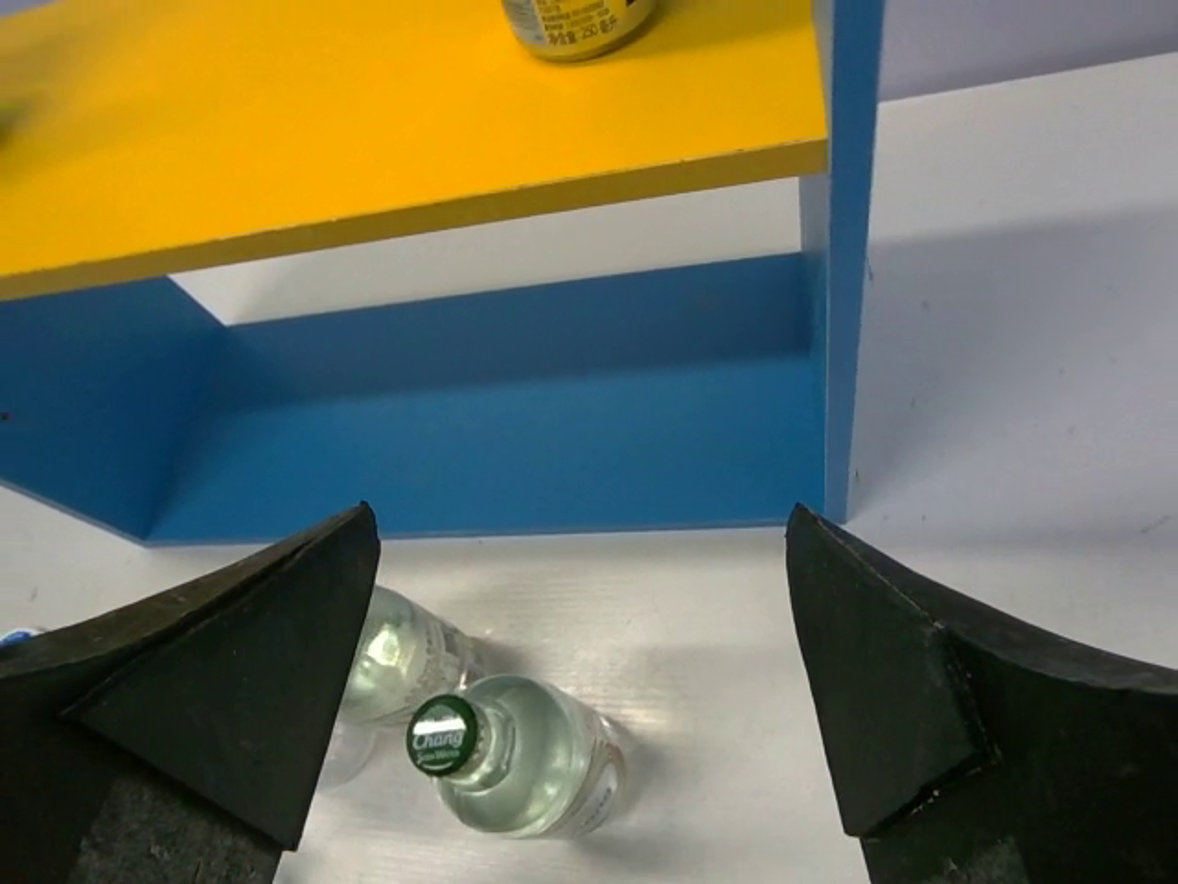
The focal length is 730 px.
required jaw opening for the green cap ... 25 millimetres
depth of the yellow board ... 278 millimetres
